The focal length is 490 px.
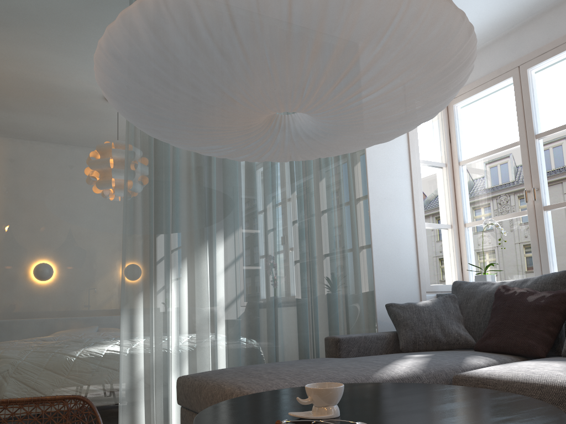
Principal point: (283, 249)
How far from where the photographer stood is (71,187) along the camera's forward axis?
2640 mm

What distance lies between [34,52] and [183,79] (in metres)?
1.54

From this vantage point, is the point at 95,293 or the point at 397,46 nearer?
the point at 397,46

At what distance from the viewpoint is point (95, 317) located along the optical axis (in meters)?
2.61

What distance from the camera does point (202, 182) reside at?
9.92 feet

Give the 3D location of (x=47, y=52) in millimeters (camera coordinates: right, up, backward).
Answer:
(-1290, 1077, -2674)

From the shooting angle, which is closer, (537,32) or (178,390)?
(178,390)

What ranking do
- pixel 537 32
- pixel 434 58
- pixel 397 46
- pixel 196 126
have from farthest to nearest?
pixel 537 32 → pixel 196 126 → pixel 434 58 → pixel 397 46

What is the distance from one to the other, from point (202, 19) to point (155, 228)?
1.64 metres

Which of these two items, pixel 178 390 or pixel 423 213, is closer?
pixel 178 390

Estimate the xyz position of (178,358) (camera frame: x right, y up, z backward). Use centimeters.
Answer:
(-60, -63, -280)

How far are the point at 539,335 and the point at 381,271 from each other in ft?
4.21

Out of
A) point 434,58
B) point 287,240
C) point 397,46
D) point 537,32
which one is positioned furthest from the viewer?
point 537,32

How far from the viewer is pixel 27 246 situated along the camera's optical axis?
8.20ft

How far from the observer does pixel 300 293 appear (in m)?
3.27

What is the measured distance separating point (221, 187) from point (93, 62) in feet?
3.35

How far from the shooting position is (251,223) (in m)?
3.16

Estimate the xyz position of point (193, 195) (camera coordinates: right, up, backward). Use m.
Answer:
(-0.55, 0.32, -2.98)

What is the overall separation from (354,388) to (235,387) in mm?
696

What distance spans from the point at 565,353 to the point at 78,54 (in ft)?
9.94

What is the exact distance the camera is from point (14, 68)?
2582 mm

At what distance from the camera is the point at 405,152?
3.94 m

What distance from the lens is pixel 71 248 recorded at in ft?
8.53
